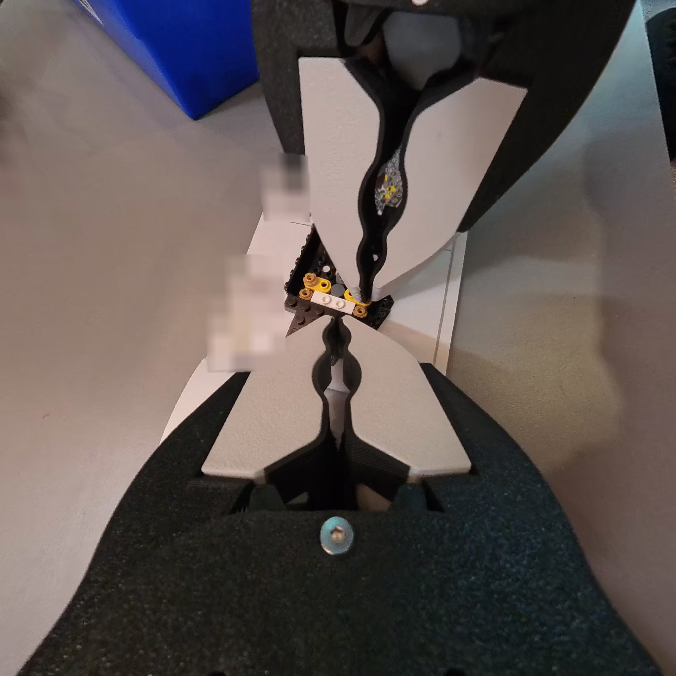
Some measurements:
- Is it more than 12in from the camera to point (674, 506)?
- no
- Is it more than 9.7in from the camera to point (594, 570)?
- no
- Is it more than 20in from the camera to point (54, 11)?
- no
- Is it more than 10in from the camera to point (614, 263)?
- no
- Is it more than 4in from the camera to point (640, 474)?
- yes
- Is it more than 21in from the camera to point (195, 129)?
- no
